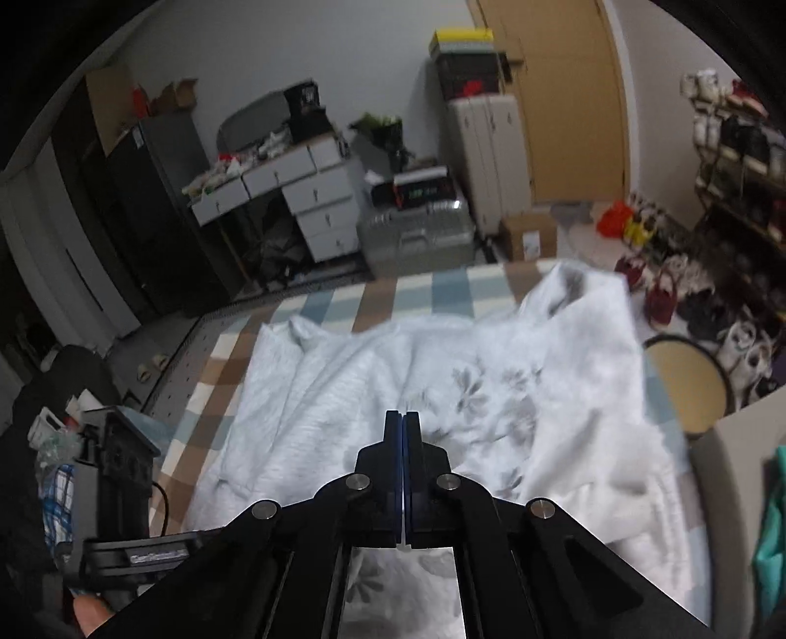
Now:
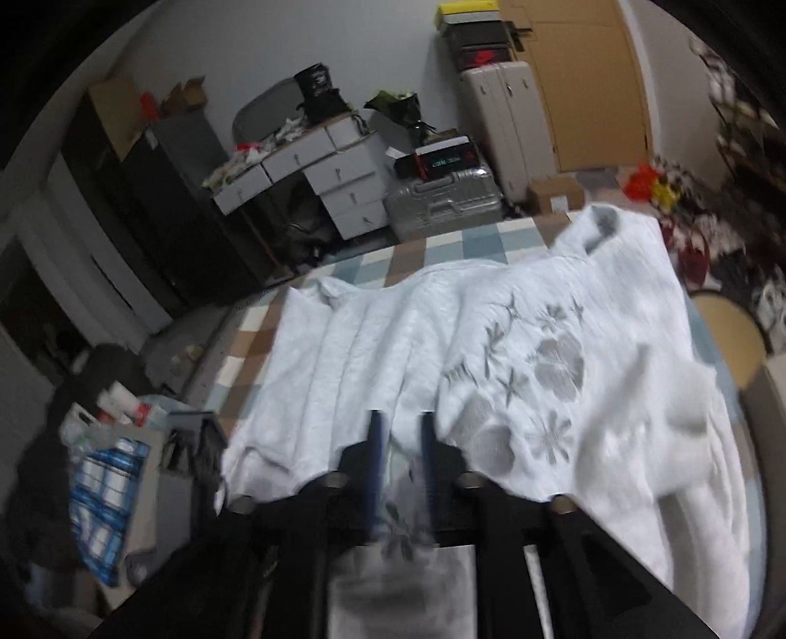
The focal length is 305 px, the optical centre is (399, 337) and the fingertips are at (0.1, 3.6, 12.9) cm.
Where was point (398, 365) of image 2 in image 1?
[364, 418]
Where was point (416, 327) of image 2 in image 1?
[383, 380]
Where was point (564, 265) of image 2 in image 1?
[527, 329]
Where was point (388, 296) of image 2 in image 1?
[357, 344]
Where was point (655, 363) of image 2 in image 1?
[605, 427]
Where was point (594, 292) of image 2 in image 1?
[553, 355]
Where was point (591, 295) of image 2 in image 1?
[550, 359]
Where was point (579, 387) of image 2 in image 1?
[530, 446]
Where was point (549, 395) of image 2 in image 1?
[502, 452]
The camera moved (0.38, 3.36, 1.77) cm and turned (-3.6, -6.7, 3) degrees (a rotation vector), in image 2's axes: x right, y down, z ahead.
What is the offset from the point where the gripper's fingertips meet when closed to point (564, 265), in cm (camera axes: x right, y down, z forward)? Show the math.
Same point in image 1: (527, 329)
Lens distortion: too large to triangulate
Estimated depth ≈ 24.3 cm
Right of the camera ≈ 15.1 cm
Down from the camera ≈ -6.6 cm
From the fingertips = (right, down, depth) - fingertips = (15.1, -6.6, 24.3) - (0.1, 3.6, 12.9) = (15.0, -10.2, 11.4) cm
Between the fingers? no
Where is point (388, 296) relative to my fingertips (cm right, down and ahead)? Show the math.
Same point in image 1: (357, 344)
Lens distortion: small
With the camera's turn undone = (357, 344) rotated by (3.6, 6.7, -3) degrees = (393, 326)
Shift in y = 326 - 296 = 30 px
Pixels from centre = 326 - 337 = -11 px
Depth = (focal length * move down - pixels from centre * move ahead) / shift = (305 * 3.36 - (-11) * 1.77) / 30 = (1024.8 - (-19.47)) / 30 = 1044.27 / 30 = 34.8 cm
Right of the camera = (x - centre x) * depth / focal length = (388 - 399) * 34.8 / 305 = -1.3 cm
Down from the camera = (y - centre y) * depth / focal length = (296 - 337) * 34.8 / 305 = -4.7 cm
From the fingertips = (right, down, depth) - fingertips = (-1.3, -4.7, 34.8) - (0.1, 3.6, 12.9) = (-1.4, -8.3, 21.9) cm
Between the fingers? no
